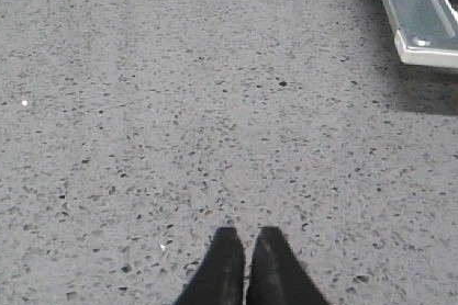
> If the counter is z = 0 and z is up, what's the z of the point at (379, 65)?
0 mm
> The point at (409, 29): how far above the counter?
36 mm
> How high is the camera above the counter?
140 mm
